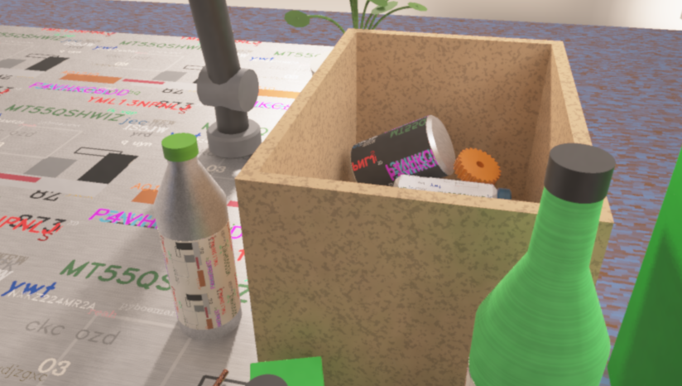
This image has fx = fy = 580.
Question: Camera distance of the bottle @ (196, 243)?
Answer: 52 cm

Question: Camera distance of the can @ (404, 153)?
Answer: 66 cm

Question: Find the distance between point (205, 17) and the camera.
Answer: 78 cm

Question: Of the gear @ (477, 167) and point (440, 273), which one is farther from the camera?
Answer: The gear @ (477, 167)

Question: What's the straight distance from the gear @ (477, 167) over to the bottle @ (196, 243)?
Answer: 33 cm

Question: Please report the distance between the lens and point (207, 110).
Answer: 106 cm

